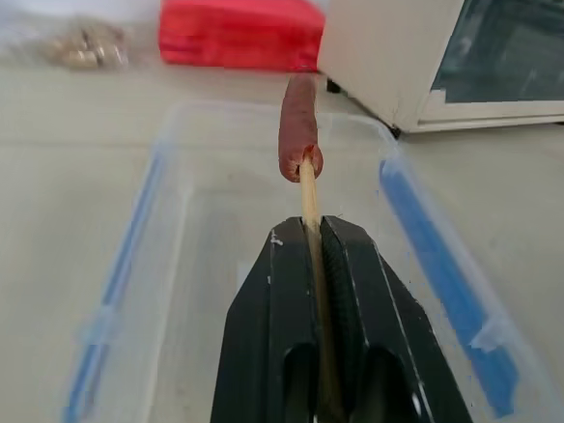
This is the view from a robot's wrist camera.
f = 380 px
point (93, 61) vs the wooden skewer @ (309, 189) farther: point (93, 61)
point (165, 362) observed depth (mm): 165
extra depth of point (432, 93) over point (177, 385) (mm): 185
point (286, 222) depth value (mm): 89
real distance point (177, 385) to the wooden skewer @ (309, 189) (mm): 107
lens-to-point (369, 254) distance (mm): 73
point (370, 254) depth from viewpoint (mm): 73
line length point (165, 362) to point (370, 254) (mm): 128
